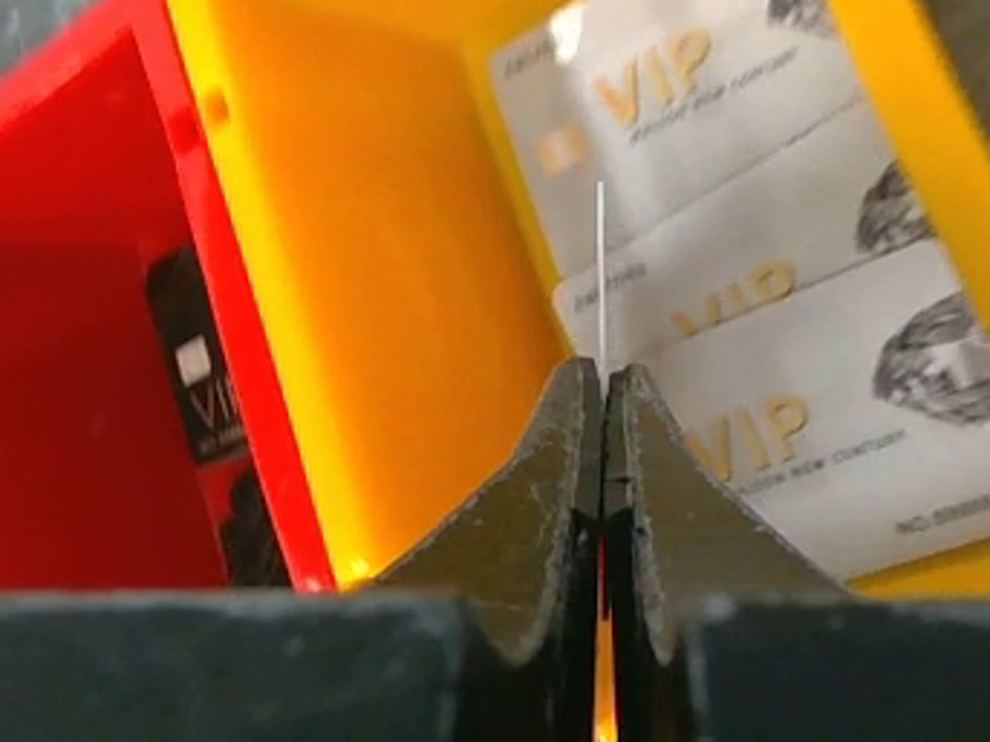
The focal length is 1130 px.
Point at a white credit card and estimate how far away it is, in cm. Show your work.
Pixel: (858, 408)
Edges: (796, 295), (908, 561)
Apparent span = √((908 - 796)² + (561 - 295)²) = 289 px
Real span ≈ 5.3 cm
Depth = focal length · real span / apparent span = 1130 · 5.3 / 289 = 20.7 cm
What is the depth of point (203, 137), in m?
0.20
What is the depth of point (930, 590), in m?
0.20
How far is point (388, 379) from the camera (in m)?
0.20
